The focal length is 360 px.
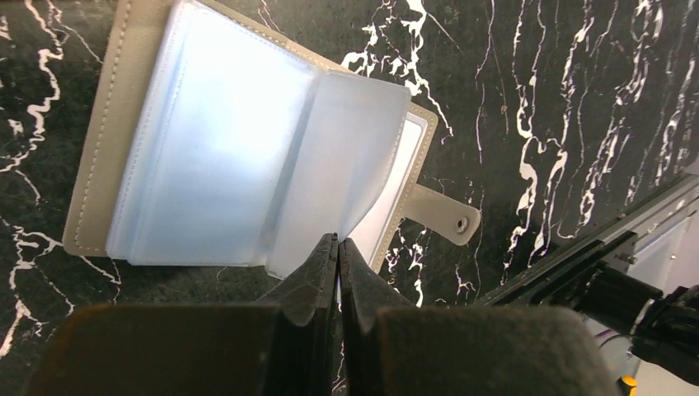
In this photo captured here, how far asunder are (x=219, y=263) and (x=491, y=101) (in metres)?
0.193

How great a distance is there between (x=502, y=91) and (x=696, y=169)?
0.472 meters

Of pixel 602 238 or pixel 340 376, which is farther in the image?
pixel 602 238

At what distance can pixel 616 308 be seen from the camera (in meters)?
0.367

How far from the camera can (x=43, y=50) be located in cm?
11.4

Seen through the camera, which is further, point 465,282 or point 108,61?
point 465,282

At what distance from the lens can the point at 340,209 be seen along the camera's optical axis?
0.490 feet

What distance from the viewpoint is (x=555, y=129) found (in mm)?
281

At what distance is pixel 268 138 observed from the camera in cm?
15.5

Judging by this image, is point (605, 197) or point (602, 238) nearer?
point (605, 197)

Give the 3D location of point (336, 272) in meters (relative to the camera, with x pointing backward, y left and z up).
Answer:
(-0.118, 0.002, -0.023)

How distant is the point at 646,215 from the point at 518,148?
0.329 metres

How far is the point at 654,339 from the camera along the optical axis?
33.3cm

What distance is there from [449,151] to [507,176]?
0.071 m

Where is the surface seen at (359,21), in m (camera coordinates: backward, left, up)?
(-0.167, -0.008, 0.085)

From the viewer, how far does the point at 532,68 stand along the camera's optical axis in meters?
0.242

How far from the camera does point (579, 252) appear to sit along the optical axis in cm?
38.2

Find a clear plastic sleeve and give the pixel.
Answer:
(330, 165)
